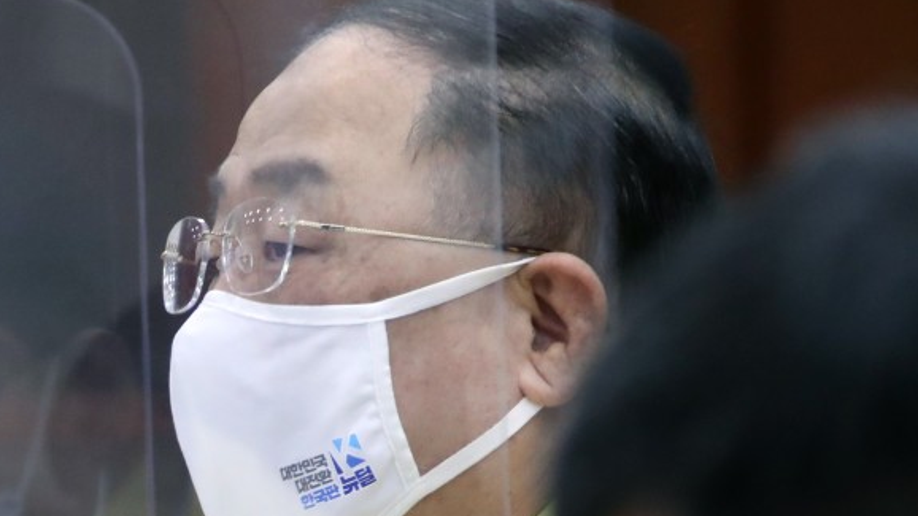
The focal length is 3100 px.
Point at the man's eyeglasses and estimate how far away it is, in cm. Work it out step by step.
Pixel: (261, 250)
Edges: (159, 261), (537, 250)
Apparent size = sqrt((537 - 159)^2 + (261 - 250)^2) = 378 px
Real size ≈ 13.9 cm
Distance = focal length * real size / apparent size = 3100 * 13.9 / 378 = 114.0 cm
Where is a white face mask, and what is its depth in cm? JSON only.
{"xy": [305, 431], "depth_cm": 111.4}
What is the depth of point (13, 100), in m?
1.264
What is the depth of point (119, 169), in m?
1.239
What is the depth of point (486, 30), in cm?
110.9
